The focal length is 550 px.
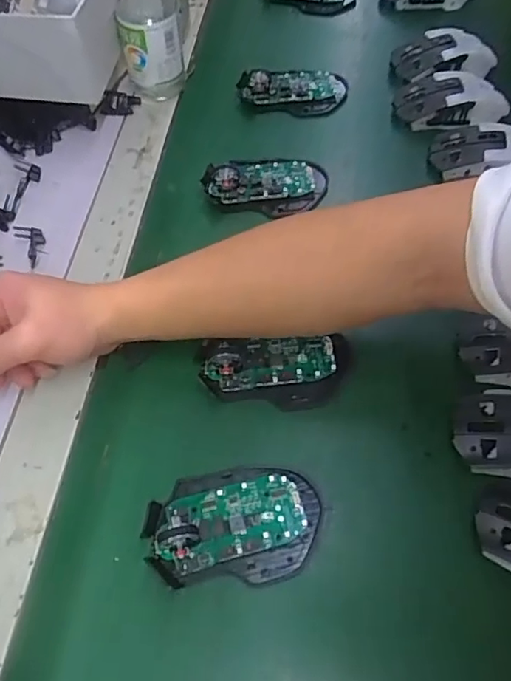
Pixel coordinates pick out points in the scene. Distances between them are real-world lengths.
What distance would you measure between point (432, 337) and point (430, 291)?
0.104 meters

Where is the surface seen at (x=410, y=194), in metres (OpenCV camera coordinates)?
(0.094, -0.089, 0.340)

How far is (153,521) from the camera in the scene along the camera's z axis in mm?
374

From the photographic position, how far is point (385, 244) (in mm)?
338

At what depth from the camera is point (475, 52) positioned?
584 mm

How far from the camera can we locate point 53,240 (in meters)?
0.500

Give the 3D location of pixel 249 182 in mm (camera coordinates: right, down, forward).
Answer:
(-5, -150, 521)

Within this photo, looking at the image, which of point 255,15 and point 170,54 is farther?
point 255,15

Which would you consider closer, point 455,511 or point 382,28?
point 455,511

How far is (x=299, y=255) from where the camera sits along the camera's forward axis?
0.351m

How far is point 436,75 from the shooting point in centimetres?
56.2

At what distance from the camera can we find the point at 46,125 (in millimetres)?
557

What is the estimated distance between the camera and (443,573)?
1.560 feet

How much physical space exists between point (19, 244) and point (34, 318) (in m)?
0.157

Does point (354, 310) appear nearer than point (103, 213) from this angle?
Yes

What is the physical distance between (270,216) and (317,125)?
132 mm

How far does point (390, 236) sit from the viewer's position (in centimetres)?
33.7

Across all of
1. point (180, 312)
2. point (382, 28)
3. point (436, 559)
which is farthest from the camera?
point (382, 28)

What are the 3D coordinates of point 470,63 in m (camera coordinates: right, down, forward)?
(0.226, -0.293, 0.587)

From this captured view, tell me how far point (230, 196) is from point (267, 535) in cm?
30.1

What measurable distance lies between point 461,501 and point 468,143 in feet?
1.053

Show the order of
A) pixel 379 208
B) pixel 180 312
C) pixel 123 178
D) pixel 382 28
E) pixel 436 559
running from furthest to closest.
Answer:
pixel 382 28, pixel 123 178, pixel 436 559, pixel 180 312, pixel 379 208

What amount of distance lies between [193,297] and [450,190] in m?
0.175
